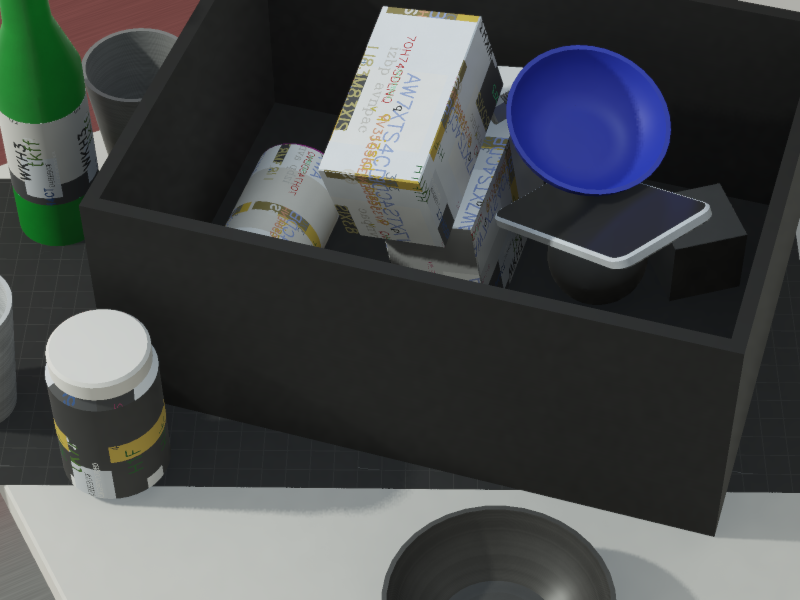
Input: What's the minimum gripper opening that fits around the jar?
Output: 0.07m
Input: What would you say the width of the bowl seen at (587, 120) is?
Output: 0.10m
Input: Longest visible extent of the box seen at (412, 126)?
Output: 0.15m
